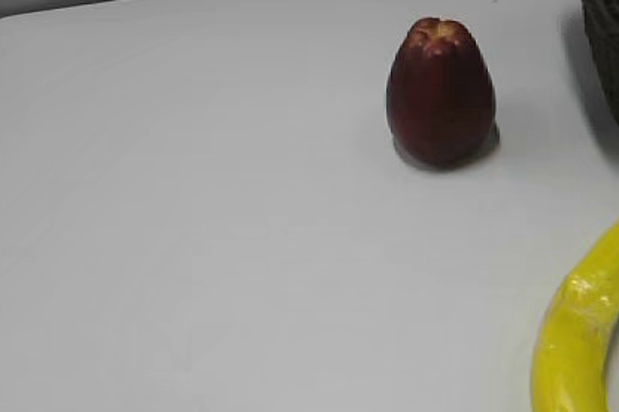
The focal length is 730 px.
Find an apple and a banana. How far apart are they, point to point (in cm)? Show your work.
Apple: at (442, 90), depth ≈ 43.3 cm
Banana: at (592, 335), depth ≈ 35.2 cm
Difference in the image plane ≈ 15.2 cm
Depth difference = 43.3 − 35.2 = 8.1 cm
Total distance = √(difference in the image plane² + depth difference²) = √(15.2² + 8.1²) = 17.2 cm
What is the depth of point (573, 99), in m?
0.498
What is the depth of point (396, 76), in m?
0.448
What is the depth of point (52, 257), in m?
0.454
